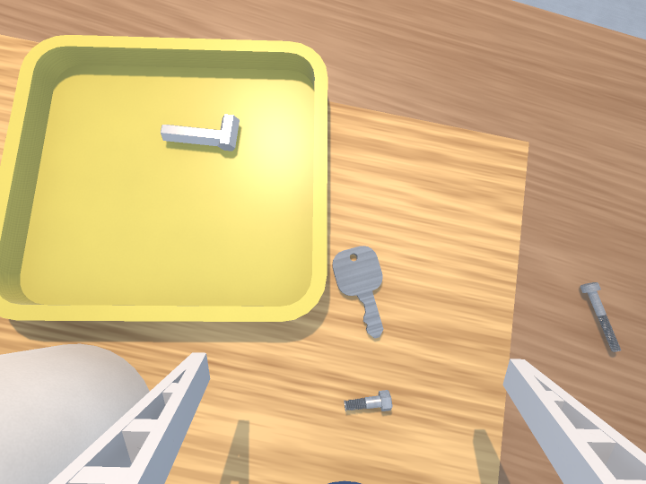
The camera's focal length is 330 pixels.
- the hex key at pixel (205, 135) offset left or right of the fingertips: Left: 7.2 cm.
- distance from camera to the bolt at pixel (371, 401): 15.0 cm.
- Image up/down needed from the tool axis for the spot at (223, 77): Up.
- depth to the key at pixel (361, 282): 16.2 cm.
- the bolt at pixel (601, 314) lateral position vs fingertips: Right: 12.5 cm.
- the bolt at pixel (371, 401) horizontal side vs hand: Right.
